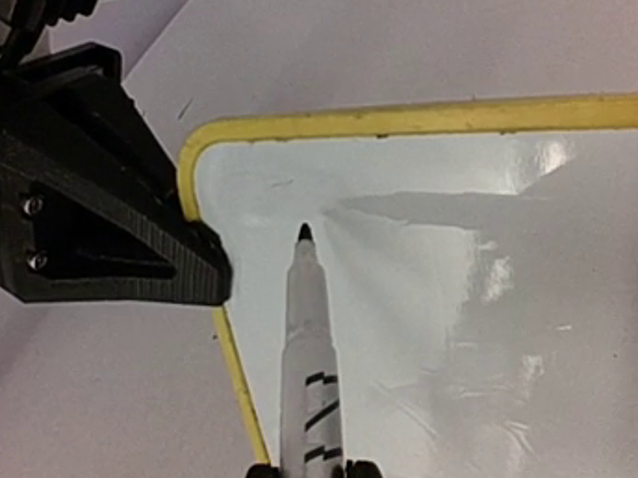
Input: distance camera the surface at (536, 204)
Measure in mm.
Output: 123 millimetres
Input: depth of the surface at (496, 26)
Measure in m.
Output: 0.428 metres
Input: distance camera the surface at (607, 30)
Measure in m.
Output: 0.373 metres
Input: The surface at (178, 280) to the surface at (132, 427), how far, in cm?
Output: 24.1 centimetres
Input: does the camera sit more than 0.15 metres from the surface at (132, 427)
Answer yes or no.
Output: yes
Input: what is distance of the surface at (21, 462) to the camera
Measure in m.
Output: 0.411 metres
